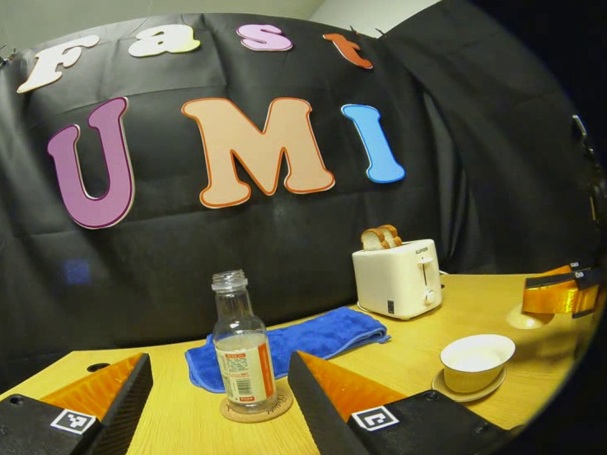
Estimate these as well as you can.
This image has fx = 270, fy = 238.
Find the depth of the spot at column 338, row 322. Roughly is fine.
47 cm
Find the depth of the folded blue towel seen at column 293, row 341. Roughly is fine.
41 cm
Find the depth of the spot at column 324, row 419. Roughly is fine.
8 cm
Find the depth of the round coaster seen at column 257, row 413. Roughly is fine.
23 cm
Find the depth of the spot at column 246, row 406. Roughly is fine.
23 cm
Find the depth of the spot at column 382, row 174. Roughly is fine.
73 cm
